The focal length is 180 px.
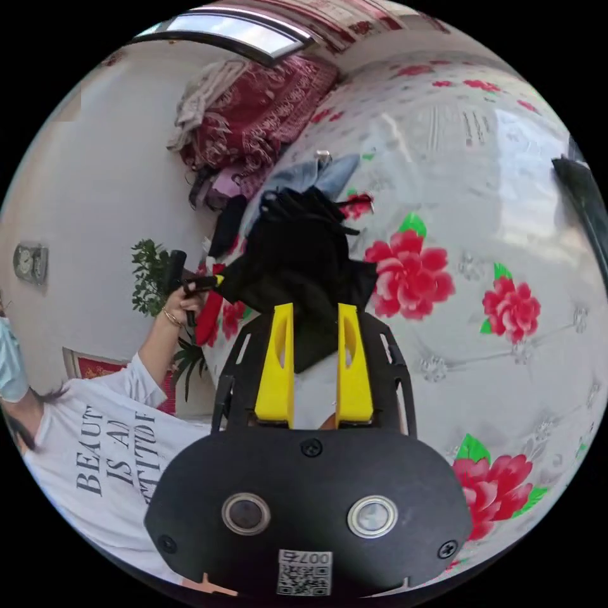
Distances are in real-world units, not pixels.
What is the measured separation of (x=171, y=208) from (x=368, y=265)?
1307 millimetres

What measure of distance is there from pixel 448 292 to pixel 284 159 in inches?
34.23

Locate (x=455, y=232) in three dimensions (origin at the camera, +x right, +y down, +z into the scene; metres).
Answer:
(0.211, -0.107, 0.177)

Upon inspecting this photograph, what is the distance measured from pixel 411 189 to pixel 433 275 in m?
0.17

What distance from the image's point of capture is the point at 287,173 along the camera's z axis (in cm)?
42.3

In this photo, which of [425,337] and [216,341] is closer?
[425,337]

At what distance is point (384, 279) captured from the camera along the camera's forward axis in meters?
0.25

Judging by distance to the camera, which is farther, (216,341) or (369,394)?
(216,341)

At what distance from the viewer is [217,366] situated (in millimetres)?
610

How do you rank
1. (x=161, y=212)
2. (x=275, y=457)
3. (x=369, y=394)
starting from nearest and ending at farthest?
(x=275, y=457) < (x=369, y=394) < (x=161, y=212)

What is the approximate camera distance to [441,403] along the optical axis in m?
0.15

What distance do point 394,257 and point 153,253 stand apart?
3.039 ft

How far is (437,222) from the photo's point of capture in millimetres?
198

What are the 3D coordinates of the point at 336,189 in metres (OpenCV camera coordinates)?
(0.075, -0.266, 0.338)

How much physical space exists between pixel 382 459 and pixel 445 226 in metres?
0.28

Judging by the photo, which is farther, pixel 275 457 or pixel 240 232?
pixel 240 232

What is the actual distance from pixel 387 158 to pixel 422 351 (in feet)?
1.28

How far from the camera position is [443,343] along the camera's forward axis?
0.17 m

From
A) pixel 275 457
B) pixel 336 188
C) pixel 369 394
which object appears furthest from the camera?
pixel 336 188

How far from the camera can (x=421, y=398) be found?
6.84 inches

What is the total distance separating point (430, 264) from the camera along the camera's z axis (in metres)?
0.20

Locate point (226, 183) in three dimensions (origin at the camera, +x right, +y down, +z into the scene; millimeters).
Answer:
(-388, -640, 728)

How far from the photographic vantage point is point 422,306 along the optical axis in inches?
7.91
